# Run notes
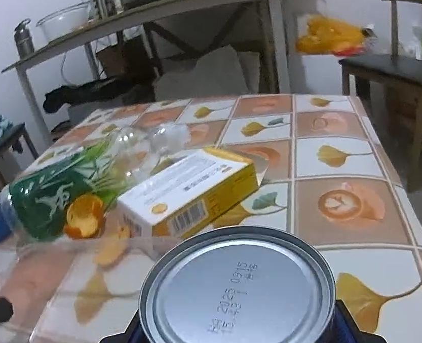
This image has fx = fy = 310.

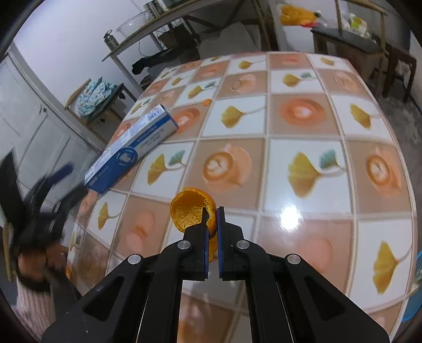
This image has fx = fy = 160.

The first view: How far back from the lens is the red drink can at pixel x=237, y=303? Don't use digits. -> Ninety-two millimetres
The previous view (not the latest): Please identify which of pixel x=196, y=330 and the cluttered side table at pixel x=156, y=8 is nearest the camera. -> Pixel x=196, y=330
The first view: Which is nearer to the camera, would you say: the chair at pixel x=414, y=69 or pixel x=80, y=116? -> The chair at pixel x=414, y=69
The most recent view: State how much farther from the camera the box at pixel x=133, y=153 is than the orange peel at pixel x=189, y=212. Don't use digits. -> One hundred eighteen millimetres
